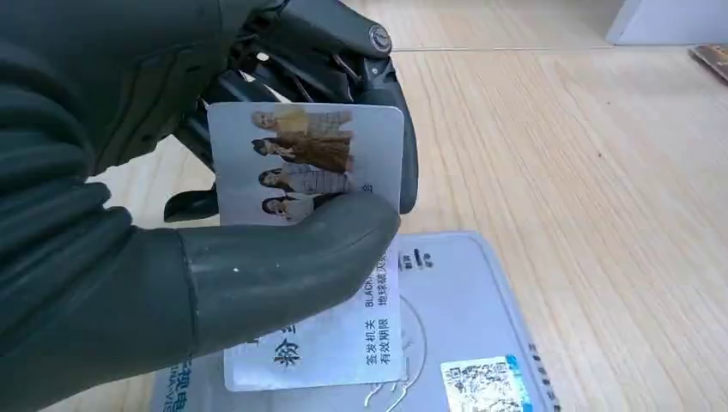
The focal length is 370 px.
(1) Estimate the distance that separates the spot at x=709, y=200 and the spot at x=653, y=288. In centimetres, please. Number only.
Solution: 8.9
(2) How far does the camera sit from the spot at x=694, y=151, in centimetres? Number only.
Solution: 25.5
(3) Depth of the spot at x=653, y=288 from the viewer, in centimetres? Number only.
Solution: 18.1
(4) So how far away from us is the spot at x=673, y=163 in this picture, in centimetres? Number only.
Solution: 24.6
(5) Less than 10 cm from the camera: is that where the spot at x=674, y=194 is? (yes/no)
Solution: no
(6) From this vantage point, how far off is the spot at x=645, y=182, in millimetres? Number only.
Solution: 233
